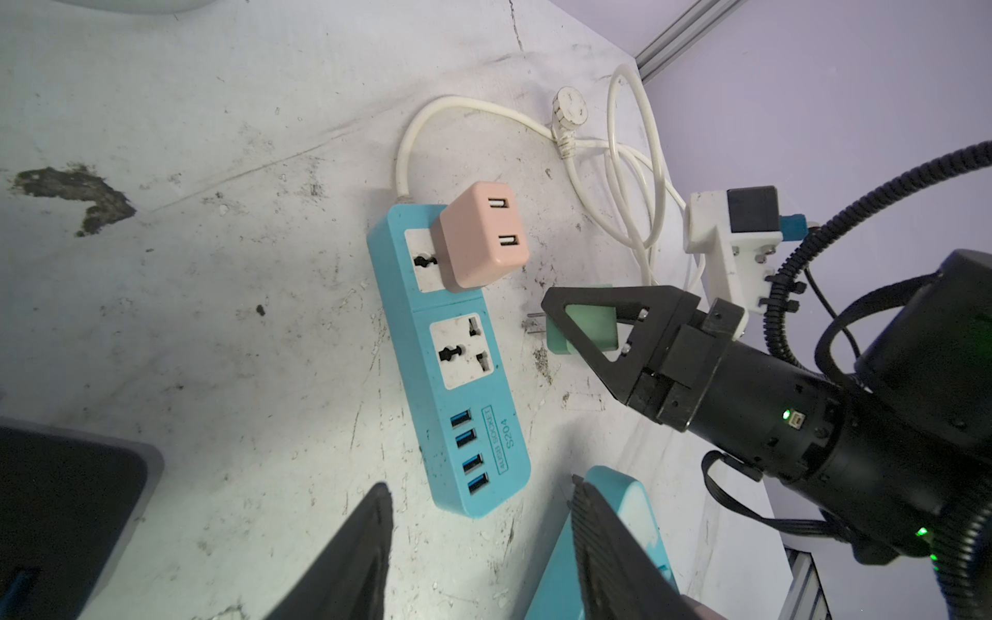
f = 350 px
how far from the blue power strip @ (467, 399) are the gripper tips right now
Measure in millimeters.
Approximately 93 millimeters.
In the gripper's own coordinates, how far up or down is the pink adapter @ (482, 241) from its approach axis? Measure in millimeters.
In the gripper frame, the vertical correction needed to align with the pink adapter @ (482, 241) is 39 millimeters up.
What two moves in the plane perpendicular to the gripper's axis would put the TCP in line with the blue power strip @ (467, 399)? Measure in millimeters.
You'd move 9 millimeters to the left and 38 millimeters down.
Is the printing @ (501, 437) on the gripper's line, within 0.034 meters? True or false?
False.
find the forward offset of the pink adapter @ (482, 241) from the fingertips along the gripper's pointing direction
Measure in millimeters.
Around 97 millimeters to go.
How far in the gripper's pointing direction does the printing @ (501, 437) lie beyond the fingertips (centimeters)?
8.0 centimeters or so.
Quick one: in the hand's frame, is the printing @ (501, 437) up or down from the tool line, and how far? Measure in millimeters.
The TCP, moving up or down in gripper coordinates to center on the printing @ (501, 437), needs to go 60 millimeters down.
